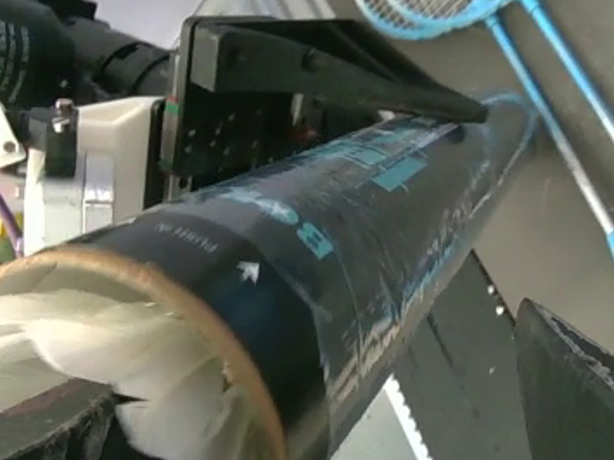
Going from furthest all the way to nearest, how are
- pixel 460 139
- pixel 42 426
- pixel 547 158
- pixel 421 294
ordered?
pixel 547 158, pixel 460 139, pixel 421 294, pixel 42 426

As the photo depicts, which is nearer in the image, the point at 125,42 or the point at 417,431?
the point at 125,42

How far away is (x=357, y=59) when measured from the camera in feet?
0.942

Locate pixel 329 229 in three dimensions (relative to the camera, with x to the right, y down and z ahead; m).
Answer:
(0.005, 0.000, 0.149)

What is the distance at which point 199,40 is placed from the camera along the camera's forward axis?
0.239m

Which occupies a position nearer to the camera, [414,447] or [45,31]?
[45,31]

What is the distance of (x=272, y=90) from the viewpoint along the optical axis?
0.837ft

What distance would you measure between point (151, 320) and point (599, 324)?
38.4 cm

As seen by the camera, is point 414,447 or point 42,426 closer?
point 42,426

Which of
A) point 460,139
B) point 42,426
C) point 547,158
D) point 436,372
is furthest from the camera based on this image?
point 436,372

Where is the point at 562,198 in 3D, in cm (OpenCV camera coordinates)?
(17.7, -2.2, 45.1)

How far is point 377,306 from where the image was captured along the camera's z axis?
0.491 feet

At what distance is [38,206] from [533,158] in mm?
354

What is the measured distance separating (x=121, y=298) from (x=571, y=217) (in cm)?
39.3

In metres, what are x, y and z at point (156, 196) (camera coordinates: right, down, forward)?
(-0.057, -0.013, 0.271)

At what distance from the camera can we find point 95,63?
31.0cm

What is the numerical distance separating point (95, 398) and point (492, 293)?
1.392 ft

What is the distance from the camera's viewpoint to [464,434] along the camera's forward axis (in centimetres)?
48.8

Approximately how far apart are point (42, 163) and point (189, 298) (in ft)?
0.428

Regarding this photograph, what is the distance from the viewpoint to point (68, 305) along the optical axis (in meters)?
0.112

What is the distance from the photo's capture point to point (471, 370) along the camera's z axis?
0.490 metres

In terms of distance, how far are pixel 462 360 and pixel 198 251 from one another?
1.350ft

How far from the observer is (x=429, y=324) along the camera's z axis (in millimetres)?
519
